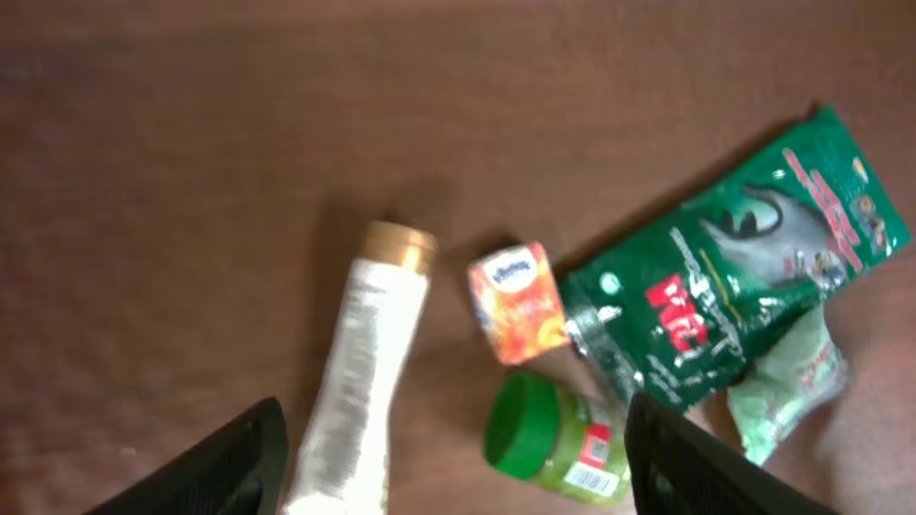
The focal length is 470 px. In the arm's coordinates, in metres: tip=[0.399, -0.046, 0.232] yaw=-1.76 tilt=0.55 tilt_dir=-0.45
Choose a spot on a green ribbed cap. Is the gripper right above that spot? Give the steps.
Green ribbed cap: pixel (523, 427)
Going straight down, the gripper lands at: (406, 336)
Error right in the image ≈ 0.069 m
Error up in the image ≈ -0.054 m
Image right, in the arm's axes = (cos(yaw), sin(yaw)) = (cos(-1.76), sin(-1.76)) = (-0.188, -0.982)
Image up, in the arm's axes = (-sin(yaw), cos(yaw)) = (0.982, -0.188)
Move = error right × image right + error up × image up = 0.069 × (-0.188, -0.982) + (-0.054) × (0.982, -0.188) = (-0.066, -0.058) m
New position = tip + move = (0.399, -0.046) + (-0.066, -0.058) = (0.333, -0.104) m
Length of the move = √((-0.066)² + (-0.058)²) = 0.088 m
Lined up (within 0.02 m)? 0.088 ≥ 0.02, so no
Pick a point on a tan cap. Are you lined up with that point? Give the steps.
Tan cap: pixel (398, 245)
Going straight down, the gripper lands at: (406, 336)
Error right in the image ≈ -0.006 m
Error up in the image ≈ 0.057 m
Image right, in the arm's axes = (cos(yaw), sin(yaw)) = (cos(-1.76), sin(-1.76)) = (-0.188, -0.982)
Image up, in the arm's axes = (-sin(yaw), cos(yaw)) = (0.982, -0.188)
Move = error right × image right + error up × image up = -0.006 × (-0.188, -0.982) + 0.057 × (0.982, -0.188) = (0.057, -0.005) m
New position = tip + move = (0.399, -0.046) + (0.057, -0.005) = (0.456, -0.051) m
Length of the move = √(0.057² + (-0.005)²) = 0.057 m
Lined up (within 0.02 m)? 0.057 ≥ 0.02, so no
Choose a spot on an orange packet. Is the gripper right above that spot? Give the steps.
Orange packet: pixel (513, 285)
Going straight down, the gripper lands at: (406, 336)
Error right in the image ≈ 0.073 m
Error up in the image ≈ 0.032 m
Image right, in the arm's axes = (cos(yaw), sin(yaw)) = (cos(-1.76), sin(-1.76)) = (-0.188, -0.982)
Image up, in the arm's axes = (-sin(yaw), cos(yaw)) = (0.982, -0.188)
Move = error right × image right + error up × image up = 0.073 × (-0.188, -0.982) + 0.032 × (0.982, -0.188) = (0.018, -0.078) m
New position = tip + move = (0.399, -0.046) + (0.018, -0.078) = (0.417, -0.124) m
Length of the move = √(0.018² + (-0.078)²) = 0.080 m
Lined up (within 0.02 m)? 0.080 ≥ 0.02, so no
